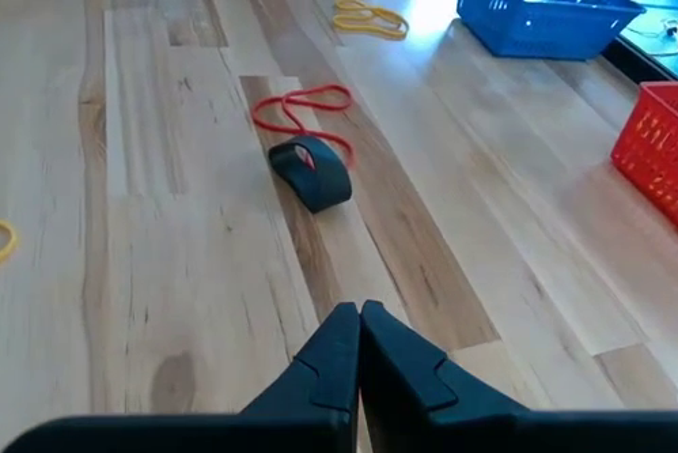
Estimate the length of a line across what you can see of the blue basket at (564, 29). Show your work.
Real size ≈ 14.2 cm
Edges: (470, 29), (620, 29)
Size in the image = 620 - 470 = 150 px
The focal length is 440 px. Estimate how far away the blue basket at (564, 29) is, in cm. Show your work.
Distance from the camera = focal length × real size / size in the image = 440 × 14.2 / 150 = 41.7 cm
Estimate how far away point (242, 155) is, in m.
0.264
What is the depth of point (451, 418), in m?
0.055
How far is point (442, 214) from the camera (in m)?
0.266
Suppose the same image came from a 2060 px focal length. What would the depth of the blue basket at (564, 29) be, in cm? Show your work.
Distance from the camera = focal length × real size / size in the image = 2060 × 14.2 / 150 = 195.0 cm
